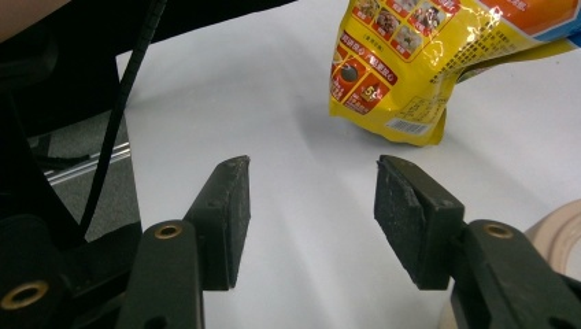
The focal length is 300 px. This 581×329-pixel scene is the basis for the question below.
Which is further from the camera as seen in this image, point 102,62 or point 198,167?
point 102,62

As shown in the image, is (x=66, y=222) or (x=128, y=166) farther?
(x=128, y=166)

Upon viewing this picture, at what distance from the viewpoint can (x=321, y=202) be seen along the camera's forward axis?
8.40 inches

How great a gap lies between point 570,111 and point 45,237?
437mm

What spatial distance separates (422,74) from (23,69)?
0.886 feet

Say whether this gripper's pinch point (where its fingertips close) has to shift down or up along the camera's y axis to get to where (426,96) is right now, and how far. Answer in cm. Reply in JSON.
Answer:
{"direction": "up", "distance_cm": 4.8}

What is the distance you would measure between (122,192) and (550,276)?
115.2 centimetres

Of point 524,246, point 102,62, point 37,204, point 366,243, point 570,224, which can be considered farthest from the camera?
point 102,62

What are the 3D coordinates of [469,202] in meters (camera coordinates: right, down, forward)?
(0.121, 0.026, 0.201)

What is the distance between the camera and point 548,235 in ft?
0.30

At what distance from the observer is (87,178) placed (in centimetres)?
105.2

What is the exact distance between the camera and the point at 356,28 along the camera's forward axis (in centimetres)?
18.2

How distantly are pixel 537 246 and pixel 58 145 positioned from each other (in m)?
1.46

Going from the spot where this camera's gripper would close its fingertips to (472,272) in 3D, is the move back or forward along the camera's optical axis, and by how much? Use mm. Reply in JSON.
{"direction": "back", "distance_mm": 47}

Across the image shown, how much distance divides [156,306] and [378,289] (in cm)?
15.2

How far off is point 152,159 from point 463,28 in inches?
9.58

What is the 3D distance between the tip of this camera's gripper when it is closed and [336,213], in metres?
0.10

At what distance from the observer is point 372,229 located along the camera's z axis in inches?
7.73

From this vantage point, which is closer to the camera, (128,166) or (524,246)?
(524,246)

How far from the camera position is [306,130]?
256 millimetres

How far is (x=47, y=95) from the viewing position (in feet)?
3.25

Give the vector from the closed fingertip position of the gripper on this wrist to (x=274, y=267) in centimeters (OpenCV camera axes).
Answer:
(-1.9, 5.9, 7.6)

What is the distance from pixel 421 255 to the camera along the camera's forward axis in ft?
0.25

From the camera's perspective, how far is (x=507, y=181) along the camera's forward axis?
20.7cm

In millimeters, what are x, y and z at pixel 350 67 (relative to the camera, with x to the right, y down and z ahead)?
(38, -61, 190)

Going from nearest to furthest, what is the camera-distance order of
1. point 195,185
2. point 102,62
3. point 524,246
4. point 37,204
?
point 524,246
point 195,185
point 37,204
point 102,62

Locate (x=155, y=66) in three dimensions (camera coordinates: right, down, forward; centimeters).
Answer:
(-15.3, -11.1, 33.7)
